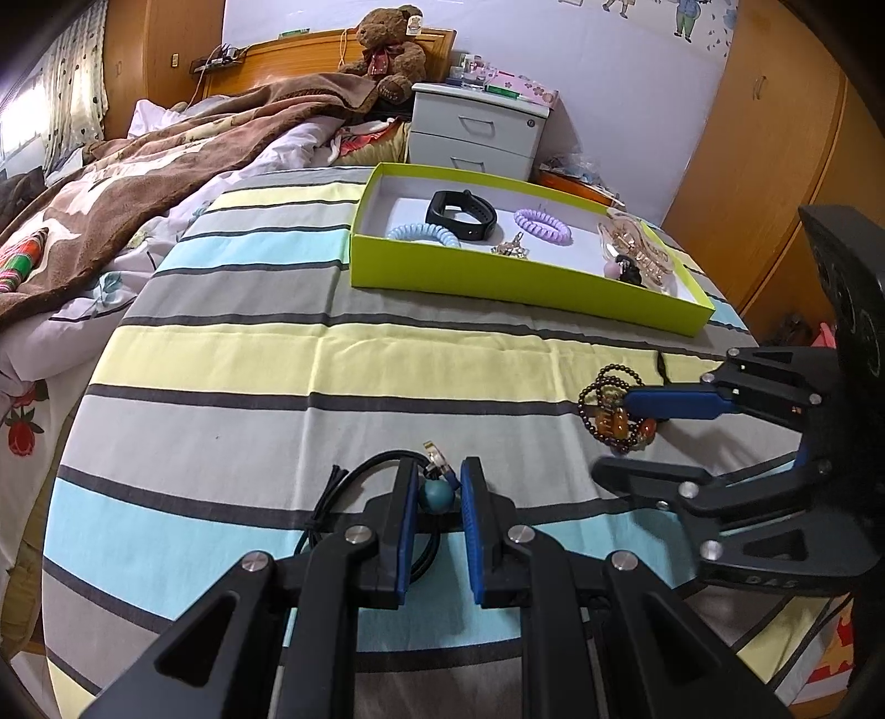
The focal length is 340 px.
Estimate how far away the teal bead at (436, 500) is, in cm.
11.7
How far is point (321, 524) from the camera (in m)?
0.11
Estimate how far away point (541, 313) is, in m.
0.20
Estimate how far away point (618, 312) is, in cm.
20.7
